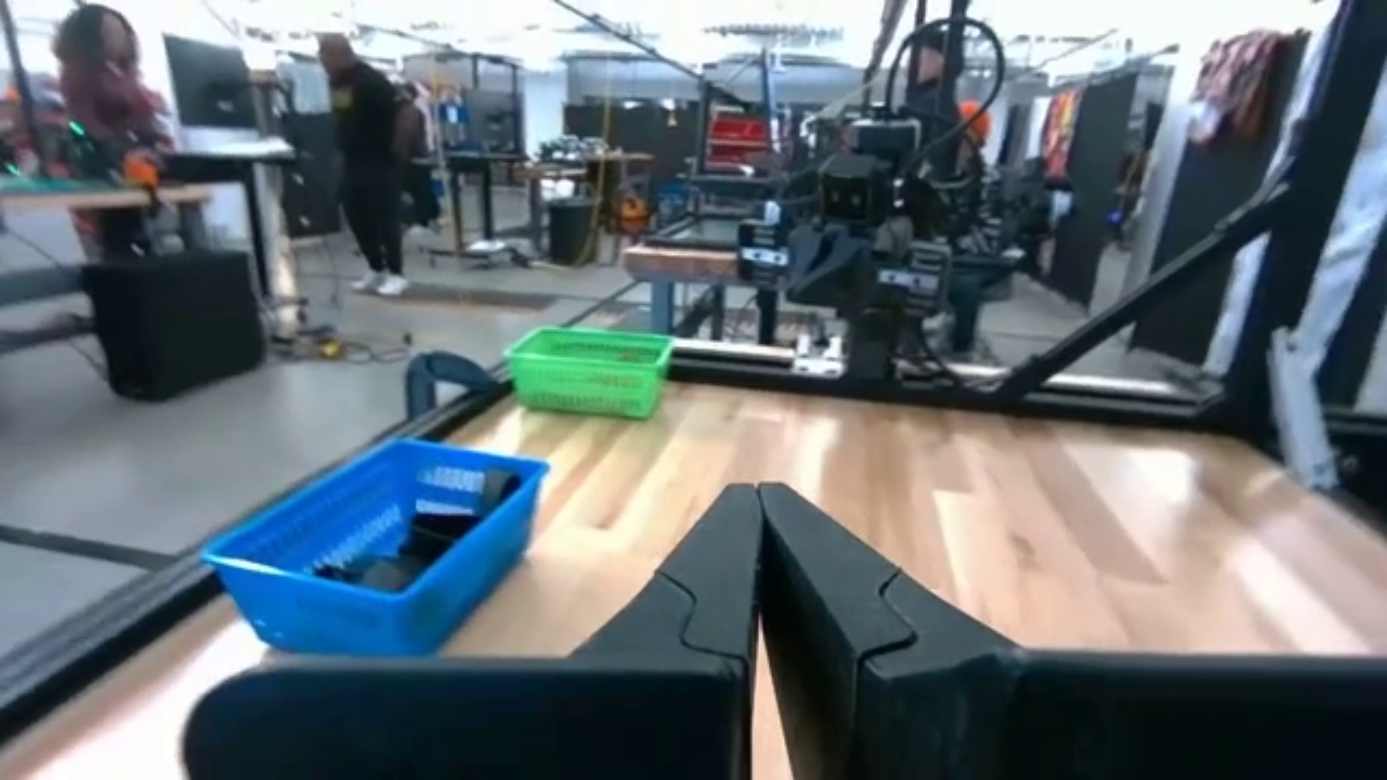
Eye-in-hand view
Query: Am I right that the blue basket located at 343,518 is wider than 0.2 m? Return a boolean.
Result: false
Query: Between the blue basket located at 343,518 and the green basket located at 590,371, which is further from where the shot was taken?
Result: Looks like the green basket.
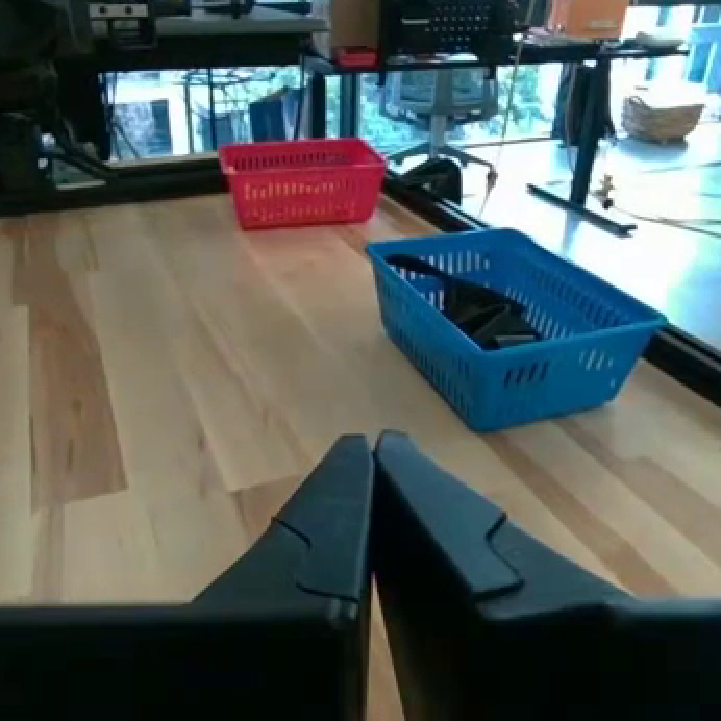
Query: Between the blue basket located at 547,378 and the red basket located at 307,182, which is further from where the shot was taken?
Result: Looks like the red basket.
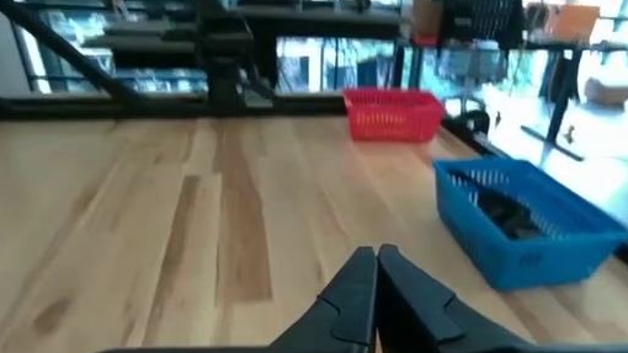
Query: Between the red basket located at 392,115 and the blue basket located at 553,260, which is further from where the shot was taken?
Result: Looks like the red basket.
